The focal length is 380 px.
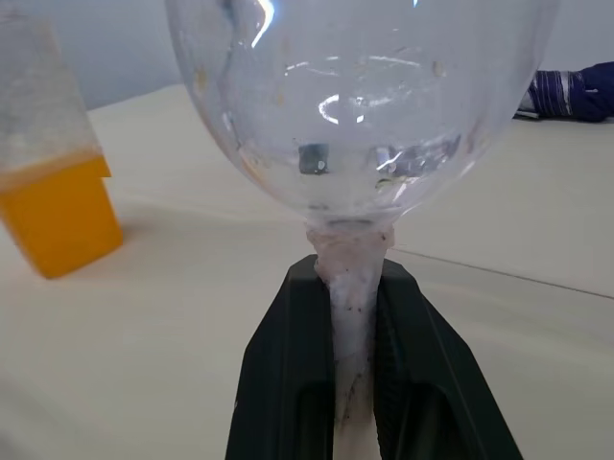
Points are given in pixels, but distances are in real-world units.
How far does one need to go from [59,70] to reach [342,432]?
0.226 metres

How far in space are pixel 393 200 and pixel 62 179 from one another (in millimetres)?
214

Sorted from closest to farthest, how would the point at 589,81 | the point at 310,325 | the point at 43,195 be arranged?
the point at 310,325 → the point at 43,195 → the point at 589,81

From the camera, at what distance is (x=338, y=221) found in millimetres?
71

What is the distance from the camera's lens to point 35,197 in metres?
0.210

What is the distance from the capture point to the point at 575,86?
0.354 m

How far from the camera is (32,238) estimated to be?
215 mm

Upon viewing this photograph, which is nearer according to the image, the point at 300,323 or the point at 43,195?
the point at 300,323

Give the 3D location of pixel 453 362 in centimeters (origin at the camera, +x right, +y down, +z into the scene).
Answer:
(2.5, 2.1, 6.2)

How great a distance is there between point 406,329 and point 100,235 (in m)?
0.228

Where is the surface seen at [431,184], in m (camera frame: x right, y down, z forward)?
(0.026, -0.009, 0.075)

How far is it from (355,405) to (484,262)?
155mm

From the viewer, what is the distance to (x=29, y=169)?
0.673ft

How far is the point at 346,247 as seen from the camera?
0.230 feet

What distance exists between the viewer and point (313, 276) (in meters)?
0.078

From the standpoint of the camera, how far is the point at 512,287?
183mm

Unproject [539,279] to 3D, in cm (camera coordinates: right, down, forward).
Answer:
(11.9, 2.4, 18.7)

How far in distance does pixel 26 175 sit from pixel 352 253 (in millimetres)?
211

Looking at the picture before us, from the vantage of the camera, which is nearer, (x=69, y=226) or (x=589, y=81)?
(x=69, y=226)

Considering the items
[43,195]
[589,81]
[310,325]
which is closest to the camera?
[310,325]

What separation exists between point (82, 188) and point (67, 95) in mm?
53

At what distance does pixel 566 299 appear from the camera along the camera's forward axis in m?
0.173

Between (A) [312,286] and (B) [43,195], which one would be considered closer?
(A) [312,286]
